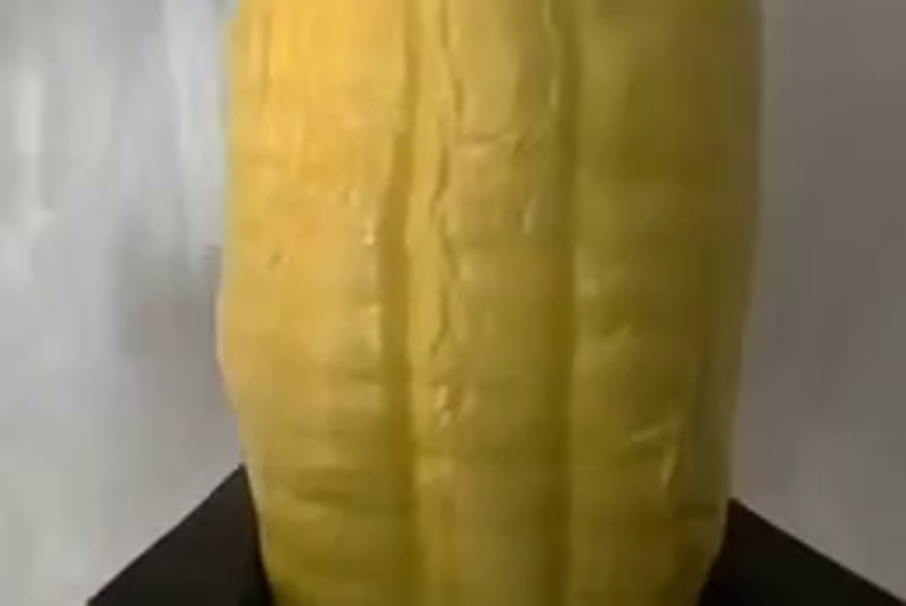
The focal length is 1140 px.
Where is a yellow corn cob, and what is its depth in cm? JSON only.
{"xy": [494, 29], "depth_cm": 6.3}
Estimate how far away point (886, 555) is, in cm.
14.1
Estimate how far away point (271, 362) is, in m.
0.072
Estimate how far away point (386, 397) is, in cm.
6.9
